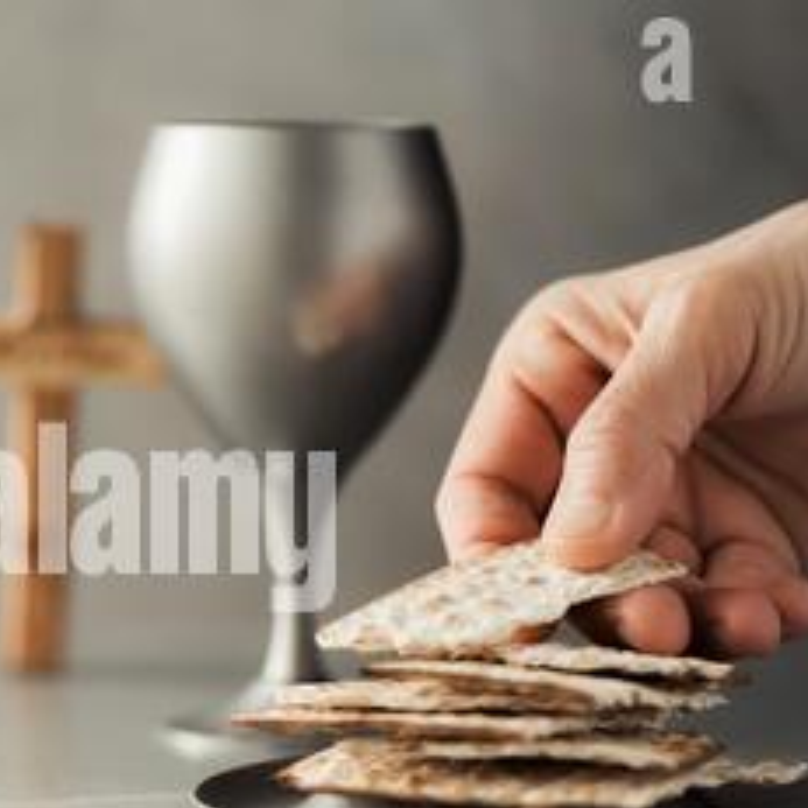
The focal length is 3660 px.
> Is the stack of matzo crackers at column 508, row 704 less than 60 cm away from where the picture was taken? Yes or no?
No.
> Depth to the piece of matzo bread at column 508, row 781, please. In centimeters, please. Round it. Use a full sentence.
In camera coordinates, the piece of matzo bread at column 508, row 781 has a depth of 88 cm.
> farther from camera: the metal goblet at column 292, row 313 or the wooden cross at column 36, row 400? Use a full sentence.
For the metal goblet at column 292, row 313 versus the wooden cross at column 36, row 400, the deeper object is the wooden cross.
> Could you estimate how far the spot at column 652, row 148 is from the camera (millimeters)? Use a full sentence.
Looking through the camera, the spot at column 652, row 148 is about 1350 mm away.
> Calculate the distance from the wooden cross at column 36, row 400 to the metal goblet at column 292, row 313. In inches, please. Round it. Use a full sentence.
Going straight from the wooden cross at column 36, row 400 to the metal goblet at column 292, row 313 covers 8 in.
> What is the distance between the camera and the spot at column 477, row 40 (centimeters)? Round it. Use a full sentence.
The spot at column 477, row 40 has a depth from the camera of 135 cm.
